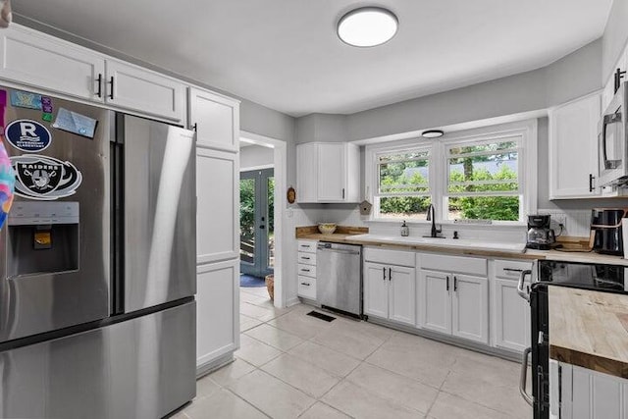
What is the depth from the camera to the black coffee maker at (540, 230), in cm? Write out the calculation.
Edges: (540, 214), (540, 249)
Actual size across the view ≈ 32.5 cm
Size in pixels = 249 − 214 = 35 px
Focal length ≈ 290 px
Depth = focal length × actual size ÷ size in pixels = 290 × 32.5 ÷ 35 = 269.3 cm
